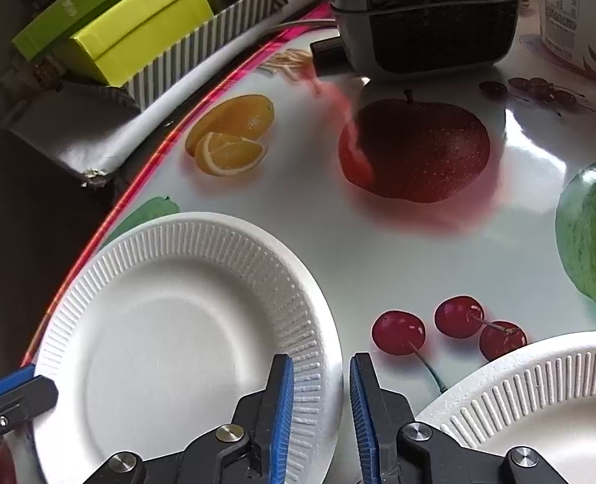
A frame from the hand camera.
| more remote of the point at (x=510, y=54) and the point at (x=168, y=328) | the point at (x=510, y=54) |
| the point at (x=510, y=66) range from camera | 0.19 m |
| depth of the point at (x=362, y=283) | 0.15 m |
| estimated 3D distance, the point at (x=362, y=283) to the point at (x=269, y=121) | 0.13 m |
